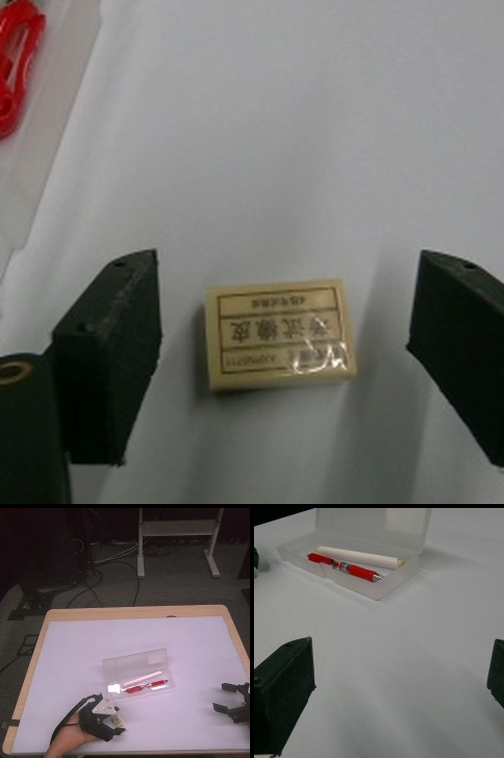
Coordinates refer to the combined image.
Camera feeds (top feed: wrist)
would the small cream eraser @ <282, 334> be more than 2 in across
Return a boolean.
false
Let me know the length of the small cream eraser @ <282, 334>. I need it in inches.
That's around 1.3 in.
Which of the small cream eraser @ <282, 334> or the white desk @ <347, 127> is the shorter distance from the camera?
It looks like the small cream eraser is nearer.
